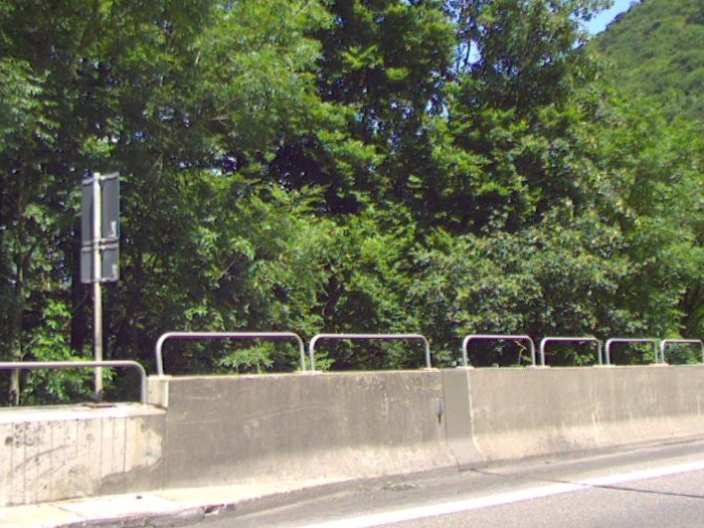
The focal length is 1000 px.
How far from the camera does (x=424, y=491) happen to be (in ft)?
33.8

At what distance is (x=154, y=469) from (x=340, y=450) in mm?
2537

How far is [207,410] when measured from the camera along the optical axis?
922 centimetres

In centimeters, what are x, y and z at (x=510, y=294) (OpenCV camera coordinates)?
(341, 67, 2285)

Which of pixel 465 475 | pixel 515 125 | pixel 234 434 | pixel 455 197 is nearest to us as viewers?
pixel 234 434

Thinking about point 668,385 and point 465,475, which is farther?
point 668,385

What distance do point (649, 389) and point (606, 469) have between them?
4.19m

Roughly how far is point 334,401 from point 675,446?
719cm

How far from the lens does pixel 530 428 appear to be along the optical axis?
44.4 feet

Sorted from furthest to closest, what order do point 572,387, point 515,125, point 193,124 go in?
point 515,125 → point 193,124 → point 572,387

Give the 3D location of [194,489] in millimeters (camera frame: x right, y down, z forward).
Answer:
(-1411, 1946, 8750)

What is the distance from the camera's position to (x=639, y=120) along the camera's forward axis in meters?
28.2

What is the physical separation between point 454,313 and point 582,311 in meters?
2.87

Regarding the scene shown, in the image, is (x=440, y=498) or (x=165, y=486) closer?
(x=165, y=486)

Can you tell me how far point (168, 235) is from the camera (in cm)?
1434

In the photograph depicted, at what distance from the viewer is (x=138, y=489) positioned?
853 cm

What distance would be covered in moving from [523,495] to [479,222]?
18.8 metres

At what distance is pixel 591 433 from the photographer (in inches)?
574

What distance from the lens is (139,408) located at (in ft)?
28.2

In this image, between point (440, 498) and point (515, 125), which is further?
point (515, 125)

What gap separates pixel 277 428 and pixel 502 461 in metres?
3.85

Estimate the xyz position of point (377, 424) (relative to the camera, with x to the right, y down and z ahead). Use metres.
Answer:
(0.27, 1.72, 11.15)

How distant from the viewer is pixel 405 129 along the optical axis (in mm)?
27506
